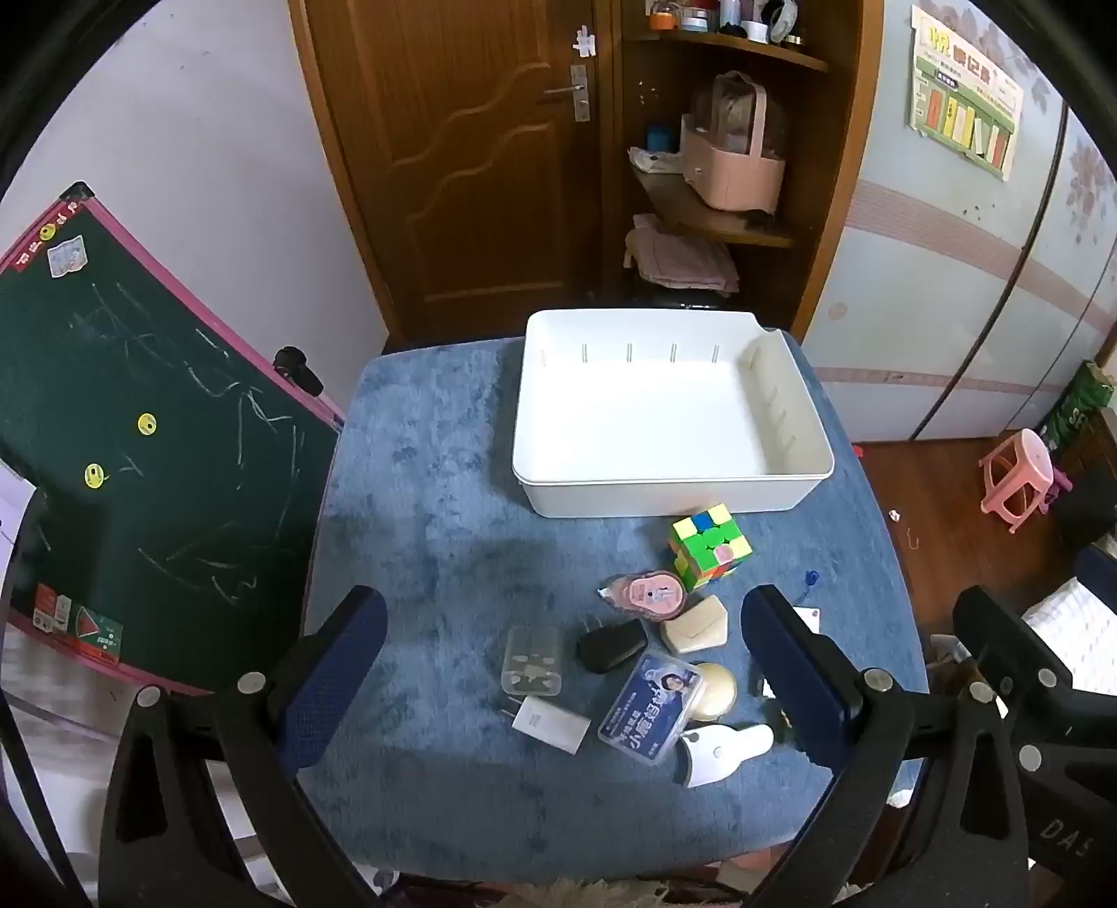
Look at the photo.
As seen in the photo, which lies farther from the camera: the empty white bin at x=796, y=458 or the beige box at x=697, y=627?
The empty white bin.

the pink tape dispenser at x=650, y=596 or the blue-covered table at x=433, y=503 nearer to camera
The pink tape dispenser.

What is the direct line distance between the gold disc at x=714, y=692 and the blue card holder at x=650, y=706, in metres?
0.063 metres.

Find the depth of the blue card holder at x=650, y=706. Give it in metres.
0.294 metres.

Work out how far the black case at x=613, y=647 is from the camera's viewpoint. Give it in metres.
0.340 metres.

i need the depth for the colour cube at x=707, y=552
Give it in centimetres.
34.8 centimetres.

